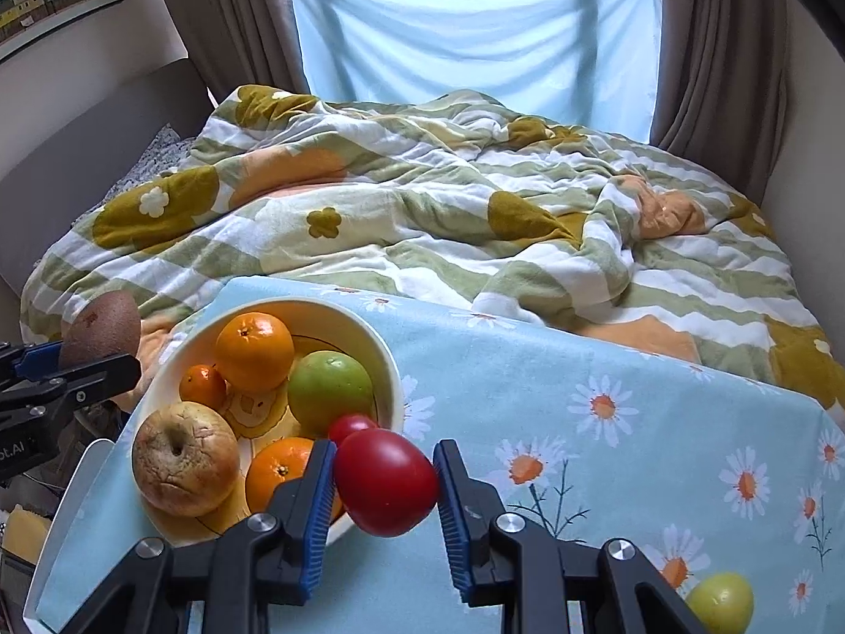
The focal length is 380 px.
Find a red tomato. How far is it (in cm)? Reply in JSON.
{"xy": [386, 483], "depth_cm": 9.8}
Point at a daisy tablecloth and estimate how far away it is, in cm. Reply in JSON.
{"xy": [595, 367], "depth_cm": 24.6}
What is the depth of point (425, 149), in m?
0.743
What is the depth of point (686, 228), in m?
0.557
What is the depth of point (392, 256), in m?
0.613
